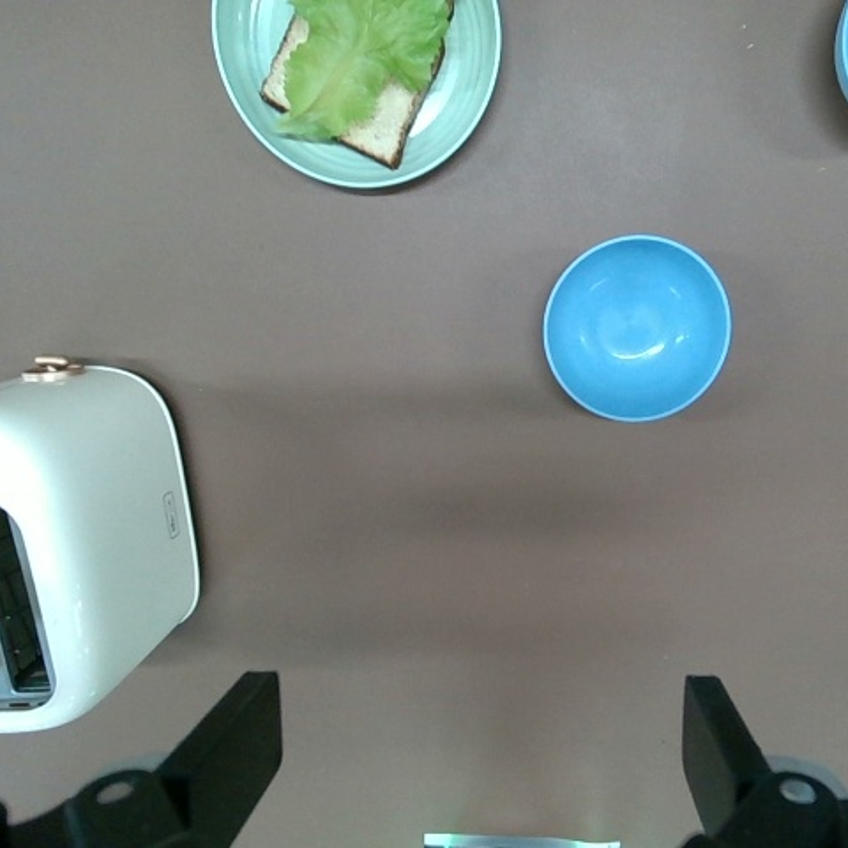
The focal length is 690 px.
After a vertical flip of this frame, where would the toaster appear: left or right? left
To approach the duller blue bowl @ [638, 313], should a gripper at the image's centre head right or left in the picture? right
